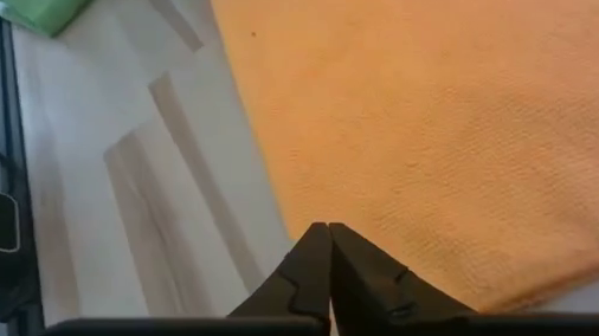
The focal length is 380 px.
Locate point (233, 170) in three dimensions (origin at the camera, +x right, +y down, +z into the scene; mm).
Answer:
(-31, 1, 180)

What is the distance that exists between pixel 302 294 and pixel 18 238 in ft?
0.655

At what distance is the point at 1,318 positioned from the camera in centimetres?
18.7

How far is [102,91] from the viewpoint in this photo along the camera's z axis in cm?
25.4

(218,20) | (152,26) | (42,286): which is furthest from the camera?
(152,26)

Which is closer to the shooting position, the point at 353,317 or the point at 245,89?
the point at 353,317

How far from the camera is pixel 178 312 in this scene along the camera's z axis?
155 millimetres

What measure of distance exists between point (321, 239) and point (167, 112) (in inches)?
6.26

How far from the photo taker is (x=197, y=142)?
0.198 m

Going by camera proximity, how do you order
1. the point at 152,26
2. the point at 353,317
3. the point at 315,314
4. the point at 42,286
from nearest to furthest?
the point at 315,314
the point at 353,317
the point at 42,286
the point at 152,26

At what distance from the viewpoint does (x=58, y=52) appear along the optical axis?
0.305 metres

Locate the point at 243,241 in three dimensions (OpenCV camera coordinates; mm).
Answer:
(-24, 31, 160)

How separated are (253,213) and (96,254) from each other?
0.087 meters

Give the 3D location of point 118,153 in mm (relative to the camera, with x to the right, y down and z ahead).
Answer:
(-104, -8, 217)

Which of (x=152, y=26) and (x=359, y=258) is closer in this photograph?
(x=359, y=258)

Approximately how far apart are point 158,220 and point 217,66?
9.5 centimetres

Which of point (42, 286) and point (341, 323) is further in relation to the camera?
point (42, 286)

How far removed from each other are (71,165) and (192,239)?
11.3cm

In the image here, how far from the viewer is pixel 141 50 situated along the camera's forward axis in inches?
10.29

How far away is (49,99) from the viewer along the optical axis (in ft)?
0.902

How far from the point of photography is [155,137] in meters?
0.212

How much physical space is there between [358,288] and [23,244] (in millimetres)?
200

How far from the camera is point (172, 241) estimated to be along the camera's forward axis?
0.568 ft
